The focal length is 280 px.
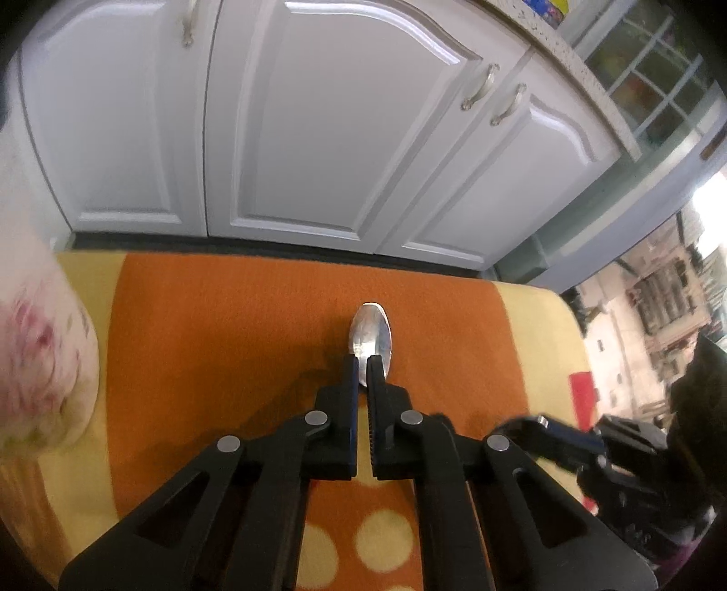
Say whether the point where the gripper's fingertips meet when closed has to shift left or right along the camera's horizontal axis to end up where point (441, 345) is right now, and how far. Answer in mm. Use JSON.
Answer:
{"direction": "right", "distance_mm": 50}

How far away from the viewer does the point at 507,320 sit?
199 millimetres

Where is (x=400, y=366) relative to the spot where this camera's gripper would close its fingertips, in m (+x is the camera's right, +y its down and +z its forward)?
(0.022, 0.002, 0.018)

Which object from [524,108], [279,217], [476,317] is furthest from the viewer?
[279,217]

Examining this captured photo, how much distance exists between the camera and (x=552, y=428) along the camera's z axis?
0.109 metres

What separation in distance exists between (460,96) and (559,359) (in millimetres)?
412

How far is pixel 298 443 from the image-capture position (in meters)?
0.069

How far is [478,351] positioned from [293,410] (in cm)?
12.4

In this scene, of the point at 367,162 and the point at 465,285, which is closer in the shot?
the point at 465,285

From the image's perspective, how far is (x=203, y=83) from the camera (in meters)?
0.277

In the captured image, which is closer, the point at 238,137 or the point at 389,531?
the point at 389,531

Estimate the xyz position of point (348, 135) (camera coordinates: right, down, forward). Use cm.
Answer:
(-1.9, -27.7, 42.1)

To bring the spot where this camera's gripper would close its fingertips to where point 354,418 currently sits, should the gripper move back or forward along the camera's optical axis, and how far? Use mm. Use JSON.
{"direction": "back", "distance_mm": 48}

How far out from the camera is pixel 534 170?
0.502 metres

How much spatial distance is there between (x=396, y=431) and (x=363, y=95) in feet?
1.460

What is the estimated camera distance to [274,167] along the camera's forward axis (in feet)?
1.534

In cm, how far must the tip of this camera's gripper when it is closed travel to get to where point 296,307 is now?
4.5

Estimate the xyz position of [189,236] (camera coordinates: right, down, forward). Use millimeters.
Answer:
(-436, -157, 610)

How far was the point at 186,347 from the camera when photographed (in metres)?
0.111

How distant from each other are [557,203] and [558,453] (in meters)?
0.756

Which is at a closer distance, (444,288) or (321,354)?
(321,354)

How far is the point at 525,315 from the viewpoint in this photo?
8.33 inches

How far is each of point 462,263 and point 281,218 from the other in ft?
1.908

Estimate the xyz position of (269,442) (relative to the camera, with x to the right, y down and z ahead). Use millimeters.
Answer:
(-26, 42, 70)

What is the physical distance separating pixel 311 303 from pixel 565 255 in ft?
2.756

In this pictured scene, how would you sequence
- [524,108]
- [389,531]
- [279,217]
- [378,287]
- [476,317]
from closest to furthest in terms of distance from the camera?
1. [389,531]
2. [378,287]
3. [476,317]
4. [524,108]
5. [279,217]

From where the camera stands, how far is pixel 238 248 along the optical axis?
2.174 feet
